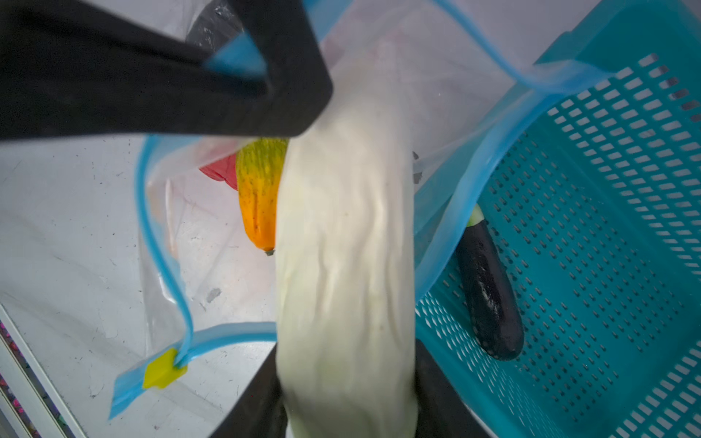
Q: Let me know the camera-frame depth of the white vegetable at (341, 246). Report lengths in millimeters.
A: I'd estimate 63 millimeters.
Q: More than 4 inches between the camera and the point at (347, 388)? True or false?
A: False.
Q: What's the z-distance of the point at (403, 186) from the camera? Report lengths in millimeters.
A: Around 68 millimeters.
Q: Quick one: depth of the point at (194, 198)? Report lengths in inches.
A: 10 inches, roughly.
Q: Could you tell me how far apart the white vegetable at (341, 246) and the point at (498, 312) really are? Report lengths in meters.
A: Somewhere around 0.22 meters.
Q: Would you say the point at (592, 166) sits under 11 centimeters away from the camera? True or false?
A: False.
